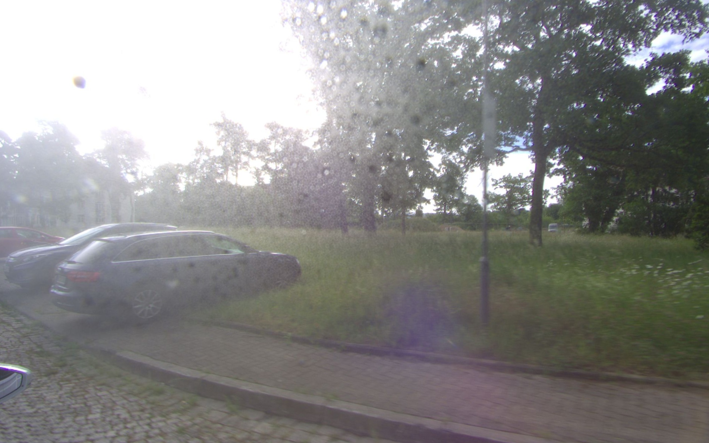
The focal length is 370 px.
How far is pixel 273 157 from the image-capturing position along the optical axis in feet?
231

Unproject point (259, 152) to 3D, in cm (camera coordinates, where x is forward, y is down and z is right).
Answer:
(6601, -1194, -1702)

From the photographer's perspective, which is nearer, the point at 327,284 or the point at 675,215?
the point at 327,284

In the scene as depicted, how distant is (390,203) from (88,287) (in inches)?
1068

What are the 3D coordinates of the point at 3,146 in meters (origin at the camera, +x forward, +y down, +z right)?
(45.92, -8.90, -43.68)

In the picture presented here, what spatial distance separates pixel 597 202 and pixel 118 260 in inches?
1855

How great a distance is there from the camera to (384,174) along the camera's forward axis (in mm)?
35701

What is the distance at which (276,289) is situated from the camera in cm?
714

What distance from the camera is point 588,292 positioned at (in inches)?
205

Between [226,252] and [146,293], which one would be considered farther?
[226,252]

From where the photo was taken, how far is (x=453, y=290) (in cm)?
575

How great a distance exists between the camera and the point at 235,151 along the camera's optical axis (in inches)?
2541

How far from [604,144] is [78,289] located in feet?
75.1

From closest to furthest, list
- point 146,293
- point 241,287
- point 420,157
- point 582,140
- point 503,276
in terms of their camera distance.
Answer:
point 503,276 → point 146,293 → point 241,287 → point 582,140 → point 420,157

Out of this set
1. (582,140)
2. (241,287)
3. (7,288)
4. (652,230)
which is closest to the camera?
(241,287)

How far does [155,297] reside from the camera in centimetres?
603

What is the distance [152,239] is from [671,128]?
16974 mm

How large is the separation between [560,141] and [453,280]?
16.3 meters

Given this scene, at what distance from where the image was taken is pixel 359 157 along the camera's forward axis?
103 feet

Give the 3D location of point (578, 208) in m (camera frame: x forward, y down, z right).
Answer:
(39.45, -1.38, 24.15)

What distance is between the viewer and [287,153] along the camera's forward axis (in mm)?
63962

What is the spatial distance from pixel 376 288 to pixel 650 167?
2017 centimetres

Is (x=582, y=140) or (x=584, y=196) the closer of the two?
(x=582, y=140)
